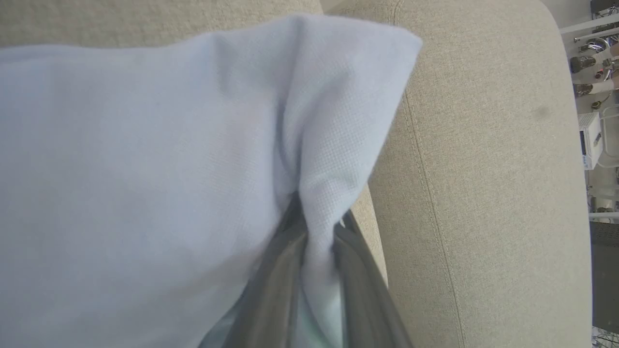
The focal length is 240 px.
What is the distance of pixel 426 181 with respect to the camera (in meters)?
0.236
